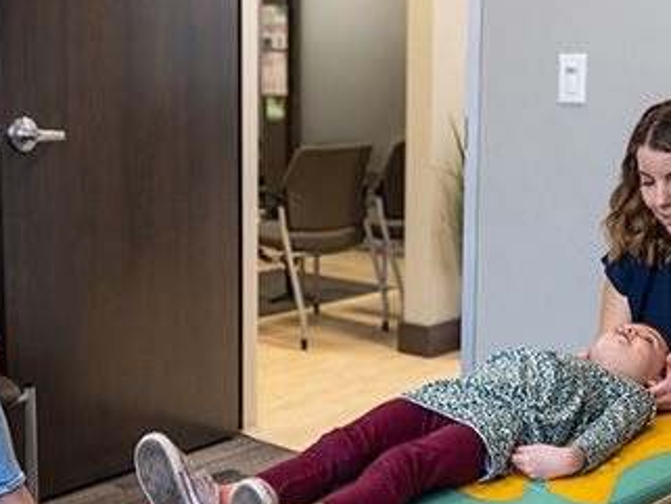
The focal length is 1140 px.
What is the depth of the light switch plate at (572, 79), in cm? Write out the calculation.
Endpoints: (572, 53), (572, 105)
Real span ≈ 12.1 cm
Apparent span = 105 - 53 = 52 px
Depth = focal length · real span / apparent span = 1140 · 12.1 / 52 = 265.3 cm
